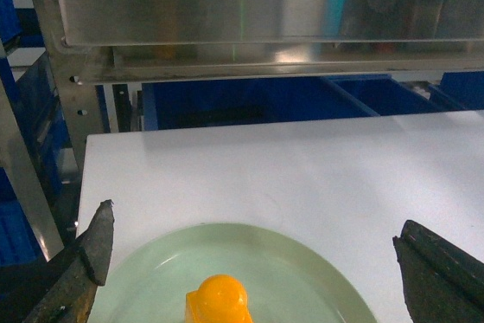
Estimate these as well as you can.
Could you work out how far sideways the hand needs to shift to line up with the yellow block?
=> Left: 0.9 cm
What does the arm have to do, in the gripper's frame, to bring its fingertips to the green plate?
=> Right: 5.2 cm, down: 13.5 cm and forward: 6.9 cm
How far forward is the yellow block, measured from the fingertips along where the gripper points?
=> 3.2 cm
